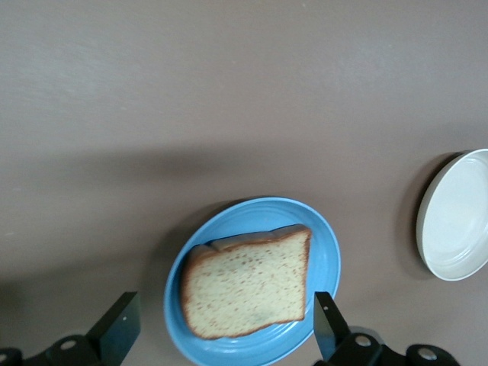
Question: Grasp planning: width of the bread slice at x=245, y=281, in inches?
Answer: Best guess: 5 inches.

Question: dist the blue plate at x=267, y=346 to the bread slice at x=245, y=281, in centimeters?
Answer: Straight line: 10 centimeters.

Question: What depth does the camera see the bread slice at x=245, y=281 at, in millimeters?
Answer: About 301 millimeters from the camera.

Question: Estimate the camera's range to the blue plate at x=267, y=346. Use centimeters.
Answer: I'd say 34 centimeters.

